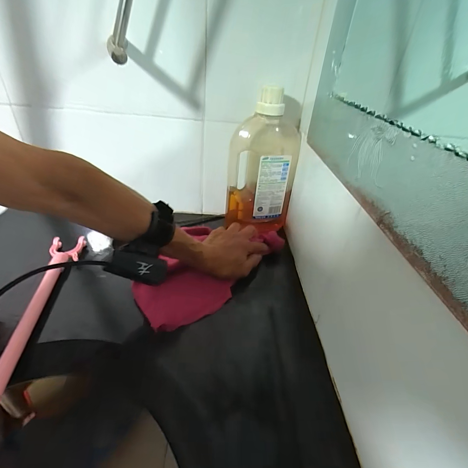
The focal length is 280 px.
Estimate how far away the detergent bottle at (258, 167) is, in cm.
47.9
